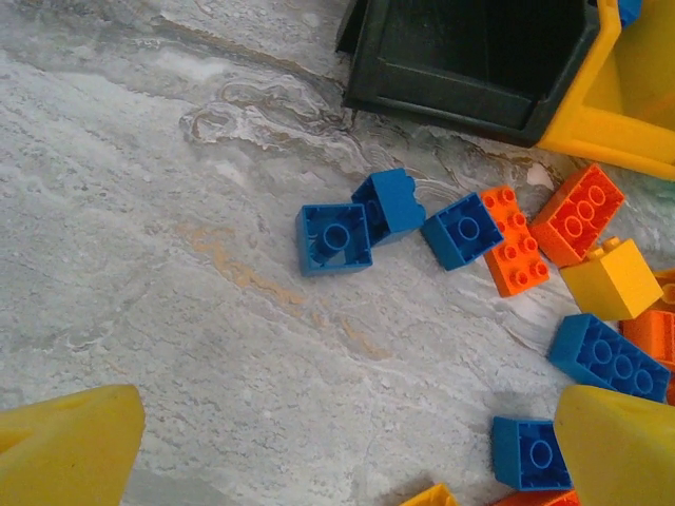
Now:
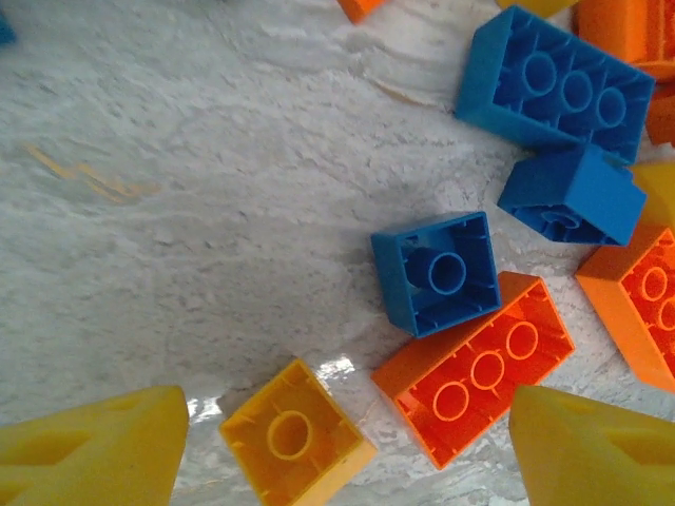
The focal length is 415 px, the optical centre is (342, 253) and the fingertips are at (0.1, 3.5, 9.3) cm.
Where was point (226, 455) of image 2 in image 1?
out of view
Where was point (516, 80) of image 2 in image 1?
[588, 351]
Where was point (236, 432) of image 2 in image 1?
out of view
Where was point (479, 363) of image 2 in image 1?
out of view
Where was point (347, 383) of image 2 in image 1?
out of view
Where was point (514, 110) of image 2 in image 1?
[586, 367]
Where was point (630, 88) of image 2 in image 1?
[654, 372]
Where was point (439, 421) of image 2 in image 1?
out of view
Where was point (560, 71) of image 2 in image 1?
[614, 353]
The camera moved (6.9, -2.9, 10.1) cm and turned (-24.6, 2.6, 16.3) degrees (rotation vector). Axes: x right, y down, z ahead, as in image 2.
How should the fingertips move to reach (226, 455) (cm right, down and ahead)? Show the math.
Match in image 1: out of view, so can't triangulate
Depth by eye ≈ 13.1 cm
Right of the camera = (x - centre x) × depth / focal length = (226 - 342) × 13.1 / 415 = -3.7 cm
Down from the camera = (y - centre y) × depth / focal length = (455 - 253) × 13.1 / 415 = 6.4 cm
Offset = (right, down, depth) - fingertips = (-3.7, 6.4, 13.1) - (0.1, 3.5, 9.3) = (-3.8, 2.9, 3.8) cm
Would the fingertips close on that exact spot? no
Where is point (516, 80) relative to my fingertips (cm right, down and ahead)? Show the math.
Match in image 1: (588, 351)
Lens distortion: too large to triangulate
Depth by eye ≈ 12.9 cm
Right of the camera = (x - centre x) × depth / focal length = (516 - 342) × 12.9 / 415 = 5.4 cm
Down from the camera = (y - centre y) × depth / focal length = (80 - 253) × 12.9 / 415 = -5.4 cm
Offset = (right, down, depth) - fingertips = (5.4, -5.4, 12.9) - (0.1, 3.5, 9.3) = (5.3, -8.9, 3.6) cm
Would the fingertips close on that exact spot? no
